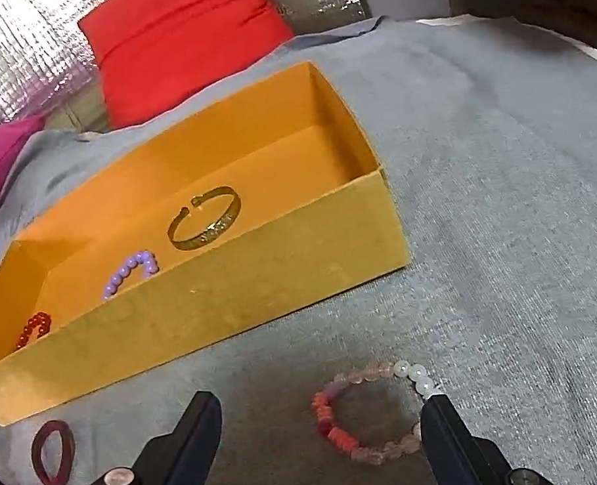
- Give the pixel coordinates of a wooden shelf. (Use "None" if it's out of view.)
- None
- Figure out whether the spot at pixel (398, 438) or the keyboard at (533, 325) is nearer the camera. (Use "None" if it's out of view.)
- None
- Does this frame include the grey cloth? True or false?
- True
